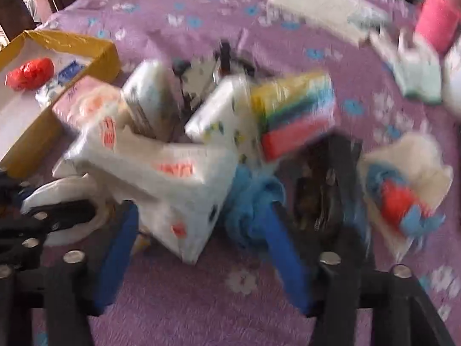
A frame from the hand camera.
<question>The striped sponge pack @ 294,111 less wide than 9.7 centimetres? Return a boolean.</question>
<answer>true</answer>
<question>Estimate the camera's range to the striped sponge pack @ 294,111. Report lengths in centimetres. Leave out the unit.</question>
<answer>17.7</answer>
